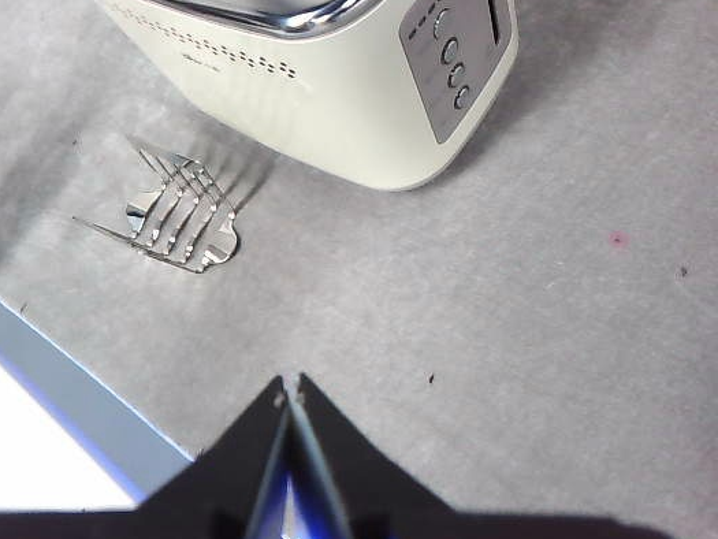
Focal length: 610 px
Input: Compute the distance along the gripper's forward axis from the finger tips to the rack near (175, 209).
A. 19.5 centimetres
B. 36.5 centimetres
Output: B.
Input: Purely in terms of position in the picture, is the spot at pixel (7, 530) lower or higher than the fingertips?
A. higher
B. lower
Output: B.
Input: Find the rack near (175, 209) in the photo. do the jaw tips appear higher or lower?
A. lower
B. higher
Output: A.
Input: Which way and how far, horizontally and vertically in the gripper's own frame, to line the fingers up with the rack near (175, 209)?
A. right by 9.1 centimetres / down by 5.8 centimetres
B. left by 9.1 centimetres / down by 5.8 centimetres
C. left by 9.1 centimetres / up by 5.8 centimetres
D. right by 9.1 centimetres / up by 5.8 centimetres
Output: B.
